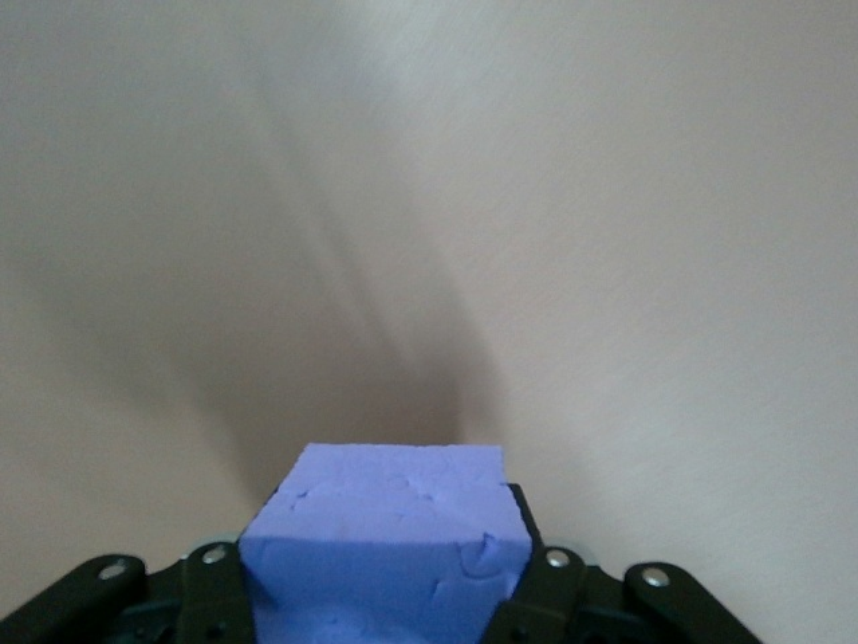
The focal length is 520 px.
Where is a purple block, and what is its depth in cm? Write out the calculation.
Position in the image: (392, 544)
Edge pixels: (240, 544), (530, 544)
Apparent span = 530 − 240 = 290 px
Physical span ≈ 6.2 cm
Depth = focal length × physical span / apparent span = 520 × 6.2 / 290 = 11.1 cm
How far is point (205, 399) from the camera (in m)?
0.193
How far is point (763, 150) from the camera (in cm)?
17.5
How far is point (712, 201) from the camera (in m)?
0.177
